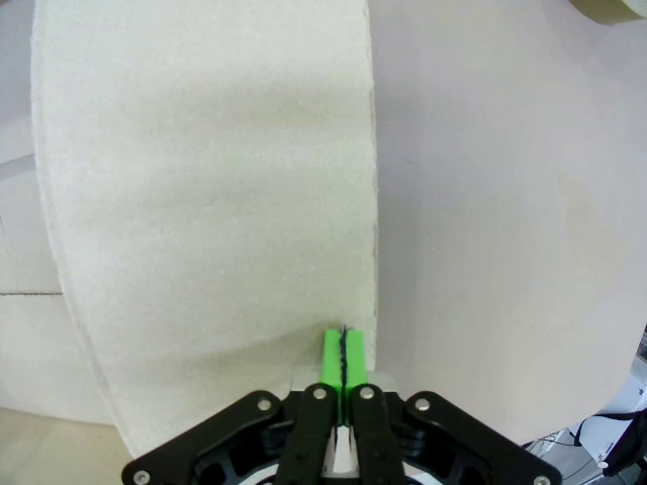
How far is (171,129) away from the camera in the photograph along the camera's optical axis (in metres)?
0.11

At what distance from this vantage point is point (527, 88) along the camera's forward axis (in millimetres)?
196

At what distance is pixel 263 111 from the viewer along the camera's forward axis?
0.11m

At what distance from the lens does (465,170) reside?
8.27 inches

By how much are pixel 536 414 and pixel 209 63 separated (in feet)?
1.28

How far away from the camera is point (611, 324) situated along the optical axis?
274 millimetres

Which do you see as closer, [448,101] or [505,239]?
[448,101]

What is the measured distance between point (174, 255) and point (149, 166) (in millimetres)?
32

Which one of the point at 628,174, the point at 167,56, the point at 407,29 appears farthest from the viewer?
the point at 628,174

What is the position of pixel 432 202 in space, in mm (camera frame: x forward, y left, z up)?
(214, -66, 30)

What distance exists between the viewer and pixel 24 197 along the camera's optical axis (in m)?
0.18

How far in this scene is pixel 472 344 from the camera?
253mm

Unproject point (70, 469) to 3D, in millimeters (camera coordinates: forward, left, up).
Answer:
(190, 196, -168)

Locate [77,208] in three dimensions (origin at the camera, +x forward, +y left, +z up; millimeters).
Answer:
(104, 85, 15)

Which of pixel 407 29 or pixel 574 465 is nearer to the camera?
pixel 407 29

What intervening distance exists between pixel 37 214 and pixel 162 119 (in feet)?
0.53

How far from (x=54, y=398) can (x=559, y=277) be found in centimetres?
43.4

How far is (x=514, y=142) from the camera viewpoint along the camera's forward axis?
0.681ft

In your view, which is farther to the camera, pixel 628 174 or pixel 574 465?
pixel 574 465

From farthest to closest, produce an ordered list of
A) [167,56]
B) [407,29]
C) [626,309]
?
[626,309], [407,29], [167,56]

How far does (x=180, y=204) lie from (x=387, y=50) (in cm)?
14.7

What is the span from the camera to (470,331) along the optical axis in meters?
0.25

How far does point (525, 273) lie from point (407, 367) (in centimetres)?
11.2
